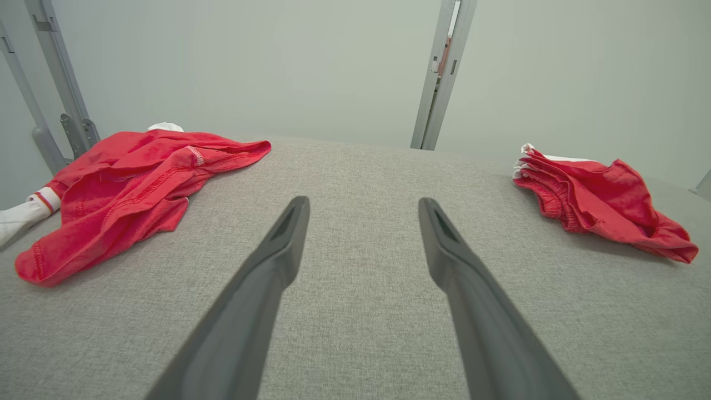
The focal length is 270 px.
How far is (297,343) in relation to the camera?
0.190 meters

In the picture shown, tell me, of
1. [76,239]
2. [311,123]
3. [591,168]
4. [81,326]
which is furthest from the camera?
[311,123]

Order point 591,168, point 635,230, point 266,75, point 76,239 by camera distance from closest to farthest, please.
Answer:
point 76,239, point 635,230, point 591,168, point 266,75

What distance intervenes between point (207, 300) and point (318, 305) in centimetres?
8.5

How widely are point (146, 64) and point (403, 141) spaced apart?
73.6 cm

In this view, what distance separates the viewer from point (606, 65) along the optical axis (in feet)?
2.251

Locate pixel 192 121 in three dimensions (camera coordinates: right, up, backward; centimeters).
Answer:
(-47.8, 20.6, -78.8)

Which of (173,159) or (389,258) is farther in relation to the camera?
(173,159)

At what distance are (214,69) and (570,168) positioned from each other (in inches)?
31.54

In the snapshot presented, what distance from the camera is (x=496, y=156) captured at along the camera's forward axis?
0.830 metres

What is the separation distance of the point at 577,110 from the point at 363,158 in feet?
2.361

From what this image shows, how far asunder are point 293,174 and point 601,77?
0.866 meters

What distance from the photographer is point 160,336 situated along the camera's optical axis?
183 mm

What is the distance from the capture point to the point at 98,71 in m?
0.713

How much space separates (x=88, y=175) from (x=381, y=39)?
2.095 ft

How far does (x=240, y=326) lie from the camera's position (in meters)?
0.061

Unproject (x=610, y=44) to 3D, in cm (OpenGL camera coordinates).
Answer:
(64.8, 37.6, -65.9)

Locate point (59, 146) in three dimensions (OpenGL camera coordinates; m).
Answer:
(-0.903, 0.138, -0.782)

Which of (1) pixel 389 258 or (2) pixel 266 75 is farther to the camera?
(2) pixel 266 75

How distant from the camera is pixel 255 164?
38.0 centimetres

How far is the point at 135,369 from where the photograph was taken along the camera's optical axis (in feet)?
0.546

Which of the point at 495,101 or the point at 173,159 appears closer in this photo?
the point at 173,159

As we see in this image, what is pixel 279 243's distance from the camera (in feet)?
0.268
